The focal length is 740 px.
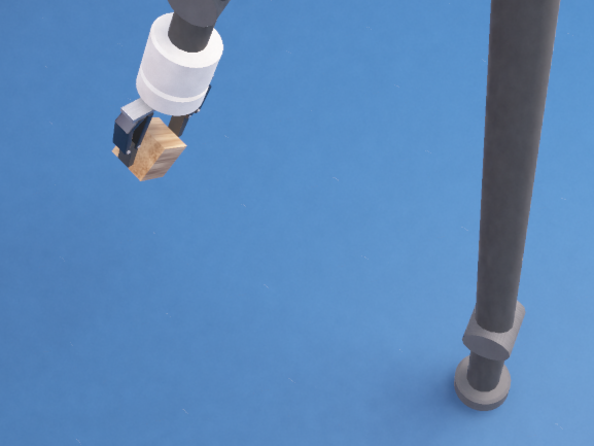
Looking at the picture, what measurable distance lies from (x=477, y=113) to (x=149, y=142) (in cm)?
64.3

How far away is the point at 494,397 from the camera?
0.97 m

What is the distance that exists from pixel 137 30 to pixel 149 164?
0.75 m

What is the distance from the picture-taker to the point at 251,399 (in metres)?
1.05

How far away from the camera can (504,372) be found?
0.99 metres

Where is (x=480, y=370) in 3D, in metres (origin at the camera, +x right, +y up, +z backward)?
(0.223, -0.180, -0.925)

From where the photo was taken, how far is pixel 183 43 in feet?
2.33

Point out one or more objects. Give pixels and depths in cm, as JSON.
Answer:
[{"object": "block", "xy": [155, 151], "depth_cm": 84.4}]

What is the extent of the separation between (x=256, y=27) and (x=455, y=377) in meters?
0.80

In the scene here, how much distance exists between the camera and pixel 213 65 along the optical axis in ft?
2.40

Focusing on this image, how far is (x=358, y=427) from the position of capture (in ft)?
3.31

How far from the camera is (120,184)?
1.29 meters

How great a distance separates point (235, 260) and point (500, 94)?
71.1 cm

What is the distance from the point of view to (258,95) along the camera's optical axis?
4.462 ft

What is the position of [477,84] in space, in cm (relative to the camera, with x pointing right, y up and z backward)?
(31.1, 23.9, -130.5)
